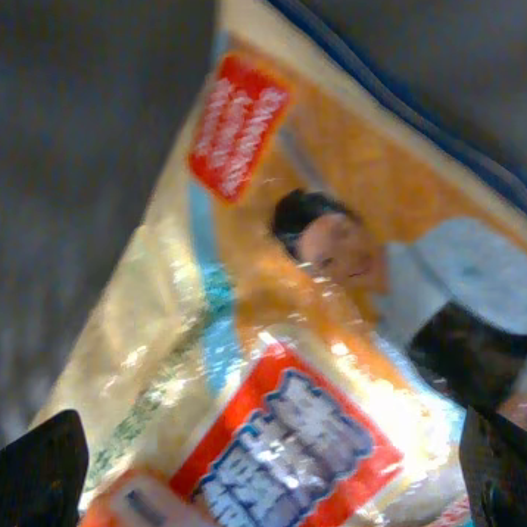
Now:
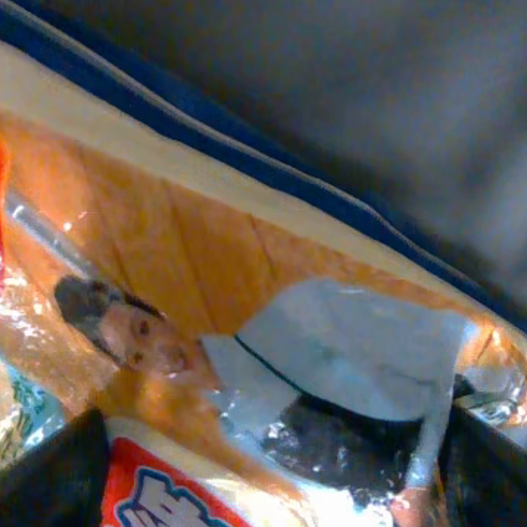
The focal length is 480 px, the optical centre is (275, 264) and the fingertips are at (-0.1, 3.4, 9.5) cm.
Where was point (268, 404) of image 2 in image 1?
[426, 299]
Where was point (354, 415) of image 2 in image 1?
[486, 323]
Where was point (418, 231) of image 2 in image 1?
out of view
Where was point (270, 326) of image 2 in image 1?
[433, 243]
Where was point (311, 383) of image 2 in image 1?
[461, 291]
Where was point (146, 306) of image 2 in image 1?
[350, 216]
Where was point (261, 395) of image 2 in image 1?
[421, 292]
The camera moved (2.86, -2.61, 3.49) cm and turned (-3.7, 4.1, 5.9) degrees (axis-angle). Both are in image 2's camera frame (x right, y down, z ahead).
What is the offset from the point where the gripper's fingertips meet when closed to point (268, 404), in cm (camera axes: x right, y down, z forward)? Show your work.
Match in image 1: (426, 299)
Lens distortion: small
With the camera's turn undone = (426, 299) rotated by (3.7, -4.1, -5.9) degrees = (390, 254)
Parallax in y = 254 - 404 = -150 px
Pixels from centre = 254 - 264 = -10 px
Depth = (focal length × move down - pixels from centre × move ahead) / parallax = (480 × (-2.61) - (-10) × 3.49) / (-150) = (-1252.8 - (-34.9)) / (-150) = -1217.9 / (-150) = 8.1 cm
Right of the camera = (x - centre x) × depth / focal length = (268 - 275) × 8.1 / 480 = -0.1 cm
Down from the camera = (y - centre y) × depth / focal length = (404 - 264) × 8.1 / 480 = 2.4 cm
From the fingertips = (right, down, depth) - fingertips = (-0.1, 2.4, 8.1) - (-0.1, 3.4, 9.5) = (0.0, -1.0, -1.4) cm
Would closing now pinch that exact spot? maybe
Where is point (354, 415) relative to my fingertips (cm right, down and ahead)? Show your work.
Match in image 1: (486, 323)
Lens distortion: small
With the camera's turn undone = (486, 323) rotated by (3.7, -4.1, -5.9) degrees = (449, 271)
Parallax in y = 271 - 415 = -144 px
Pixels from centre = 271 - 264 = 7 px
Depth = (focal length × move down - pixels from centre × move ahead) / parallax = (480 × (-2.61) - 7 × 3.49) / (-144) = (-1252.8 - 24.43) / (-144) = -1277.23 / (-144) = 8.9 cm
Right of the camera = (x - centre x) × depth / focal length = (354 - 275) × 8.9 / 480 = 1.5 cm
Down from the camera = (y - centre y) × depth / focal length = (415 - 264) × 8.9 / 480 = 2.8 cm
From the fingertips = (right, down, depth) - fingertips = (1.5, 2.8, 8.9) - (-0.1, 3.4, 9.5) = (1.6, -0.6, -0.6) cm
Would closing now pinch that exact spot? yes
